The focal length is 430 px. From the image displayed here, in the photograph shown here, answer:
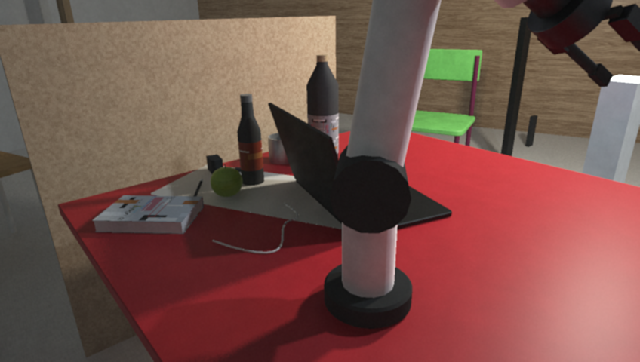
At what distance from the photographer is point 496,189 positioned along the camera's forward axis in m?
1.059

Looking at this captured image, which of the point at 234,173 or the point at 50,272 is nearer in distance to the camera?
the point at 234,173

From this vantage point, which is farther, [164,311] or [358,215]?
[164,311]

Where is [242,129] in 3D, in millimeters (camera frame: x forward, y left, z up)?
(1063, 193, 129)

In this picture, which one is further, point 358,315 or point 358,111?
point 358,315

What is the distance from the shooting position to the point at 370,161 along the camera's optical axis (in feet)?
1.706

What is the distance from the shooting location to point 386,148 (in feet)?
1.739

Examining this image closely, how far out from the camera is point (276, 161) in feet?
4.141

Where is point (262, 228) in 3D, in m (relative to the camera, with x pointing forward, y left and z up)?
(0.889, 0.120, -0.100)

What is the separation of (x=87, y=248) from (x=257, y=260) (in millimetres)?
344

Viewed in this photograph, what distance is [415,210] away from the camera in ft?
3.045

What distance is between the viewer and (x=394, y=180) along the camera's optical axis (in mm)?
526

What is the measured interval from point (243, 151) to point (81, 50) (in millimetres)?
565

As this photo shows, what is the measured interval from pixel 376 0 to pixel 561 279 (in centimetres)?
54.4

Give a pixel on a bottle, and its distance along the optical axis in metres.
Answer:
[324, 100], 1.142 metres

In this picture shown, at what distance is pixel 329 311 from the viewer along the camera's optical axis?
0.633m

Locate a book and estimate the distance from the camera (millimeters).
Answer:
(149, 214), 900 millimeters

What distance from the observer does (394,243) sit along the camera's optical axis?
60.1 cm

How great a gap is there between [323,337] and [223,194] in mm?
523
